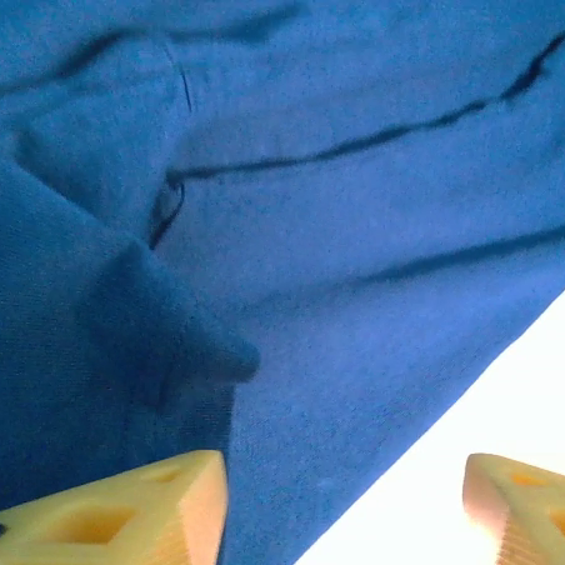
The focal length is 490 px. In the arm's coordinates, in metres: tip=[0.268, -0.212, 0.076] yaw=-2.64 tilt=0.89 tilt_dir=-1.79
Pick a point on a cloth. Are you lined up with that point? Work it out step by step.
Cloth: at (374, 189)
Going straight down, the gripper lands at: (220, 444)
Offset right in the image ~ 0.063 m
Offset up in the image ~ 0.092 m
Image right, in the arm's axes = (cos(yaw), sin(yaw)) = (cos(-2.64), sin(-2.64)) = (-0.877, -0.481)
Image up, in the arm's axes = (-sin(yaw), cos(yaw)) = (0.481, -0.877)
Move = offset right * image right + offset up * image up = 0.063 * (-0.877, -0.481) + 0.092 * (0.481, -0.877) = (-0.011, -0.111) m
Goal = tip + move = (0.268, -0.212) + (-0.011, -0.111) = (0.257, -0.323) m
Distance to move = sqrt((-0.011)**2 + (-0.111)**2) = 0.112 m
Lined up (within 0.02 m)? 0.112 >= 0.02, so no
